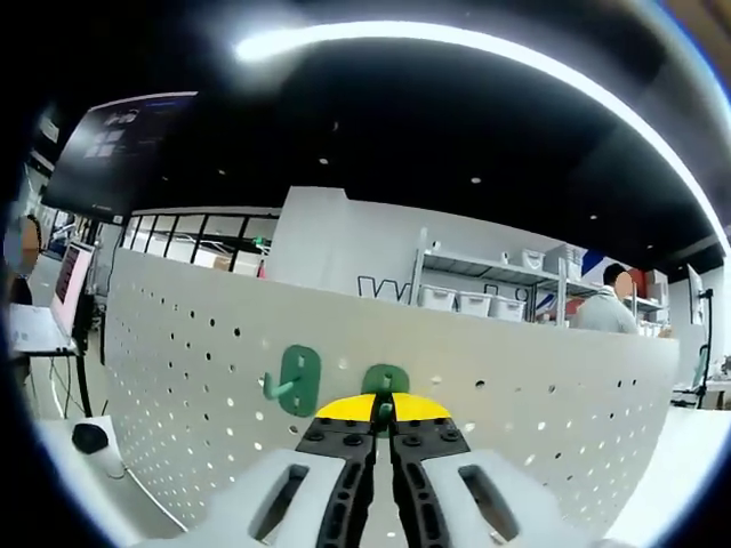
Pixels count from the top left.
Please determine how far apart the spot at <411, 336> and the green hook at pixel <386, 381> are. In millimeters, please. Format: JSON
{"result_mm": 28}

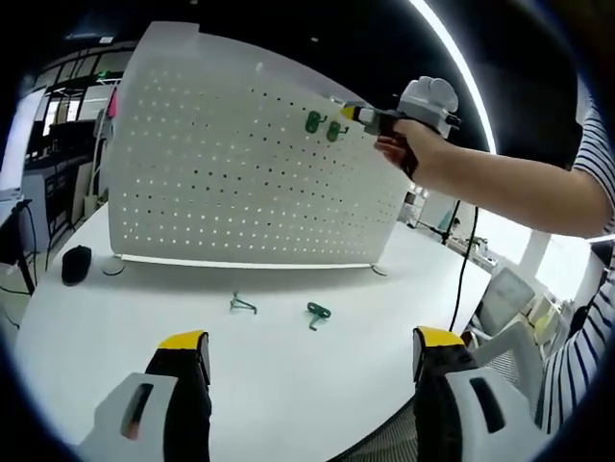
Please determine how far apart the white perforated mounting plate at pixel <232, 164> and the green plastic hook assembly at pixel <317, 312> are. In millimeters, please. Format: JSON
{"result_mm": 292}

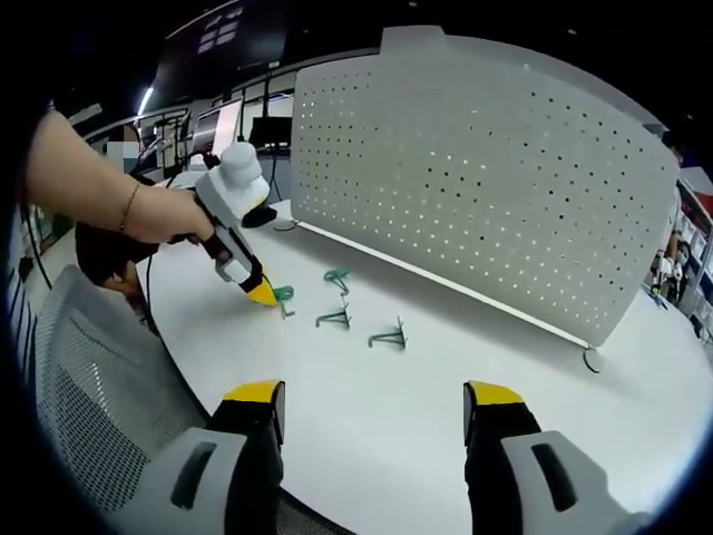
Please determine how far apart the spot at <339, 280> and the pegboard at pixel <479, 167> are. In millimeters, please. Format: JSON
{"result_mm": 269}

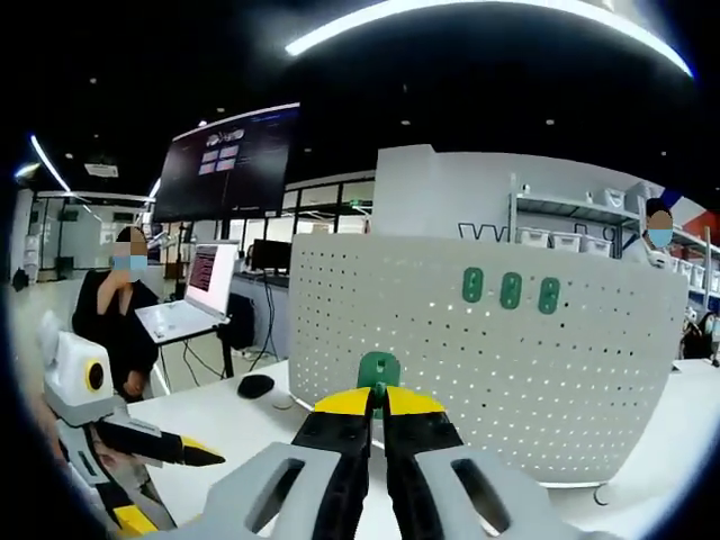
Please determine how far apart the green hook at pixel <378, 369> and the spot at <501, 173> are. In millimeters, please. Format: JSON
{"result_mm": 2954}

